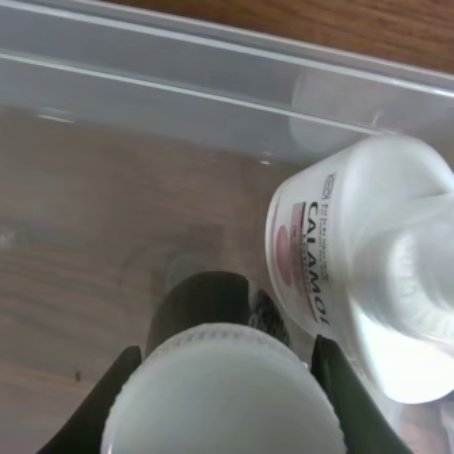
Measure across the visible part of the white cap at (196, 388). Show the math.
Real size ≈ 2.7 cm
Opposite edges: (124, 388), (319, 388)
Size in the image = 319 − 124 = 195 px
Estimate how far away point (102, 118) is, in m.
0.194
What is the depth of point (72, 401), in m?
0.192
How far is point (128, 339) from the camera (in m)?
0.193
